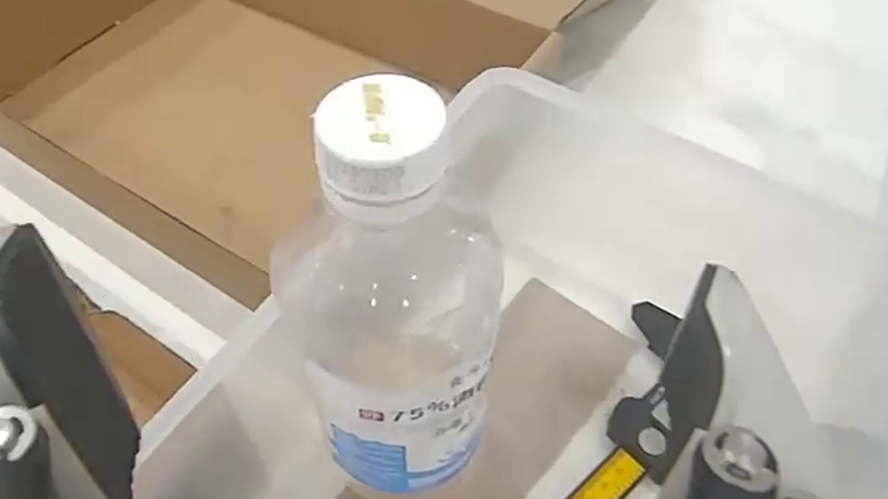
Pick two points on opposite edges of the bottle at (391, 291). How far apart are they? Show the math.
Actual size ≈ 6.3 cm
Opposite edges: (293, 327), (501, 251)
Size in pixels = sqrt((501 - 293)^2 + (327 - 251)^2) = 221 px
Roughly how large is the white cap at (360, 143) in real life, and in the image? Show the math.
Actual size ≈ 2.9 cm
Opposite edges: (316, 149), (443, 133)
Size in pixels = sqrt((443 - 316)^2 + (149 - 133)^2) = 128 px
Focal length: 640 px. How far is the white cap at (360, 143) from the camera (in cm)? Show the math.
Distance = focal length * actual size / size in pixels = 640 * 2.9 / 128 = 14.5 cm
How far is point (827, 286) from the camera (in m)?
0.252
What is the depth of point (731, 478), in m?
0.080
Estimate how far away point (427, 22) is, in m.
0.398
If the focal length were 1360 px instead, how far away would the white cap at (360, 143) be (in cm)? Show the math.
Distance = focal length * actual size / size in pixels = 1360 * 2.9 / 128 = 30.8 cm
